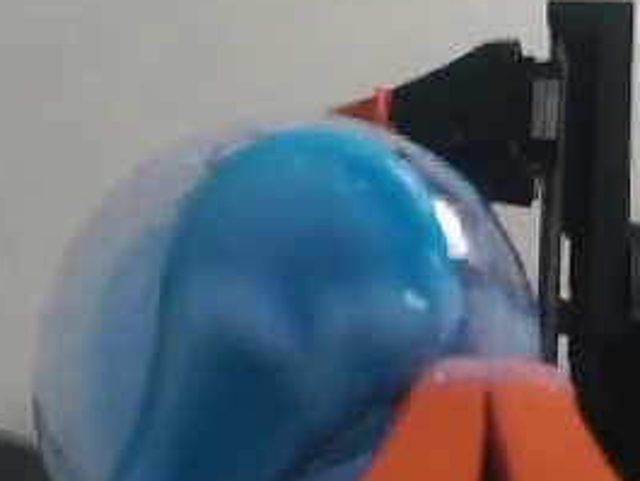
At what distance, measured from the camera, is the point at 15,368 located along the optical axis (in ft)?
1.18

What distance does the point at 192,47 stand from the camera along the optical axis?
40.2 centimetres

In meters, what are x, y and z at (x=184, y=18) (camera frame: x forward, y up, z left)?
(0.405, 0.075, 0.045)

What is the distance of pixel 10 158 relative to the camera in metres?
0.38

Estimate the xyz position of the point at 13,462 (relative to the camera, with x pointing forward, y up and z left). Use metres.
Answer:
(0.349, -0.060, 0.082)

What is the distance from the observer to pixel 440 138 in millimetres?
227

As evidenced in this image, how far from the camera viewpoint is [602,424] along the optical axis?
0.709ft

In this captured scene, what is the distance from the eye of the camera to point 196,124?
1.295ft

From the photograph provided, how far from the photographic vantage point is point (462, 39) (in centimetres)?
42.7

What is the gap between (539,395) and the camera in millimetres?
111

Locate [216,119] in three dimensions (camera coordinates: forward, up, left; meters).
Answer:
(0.396, 0.040, 0.034)

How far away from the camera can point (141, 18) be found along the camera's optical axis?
40.2cm
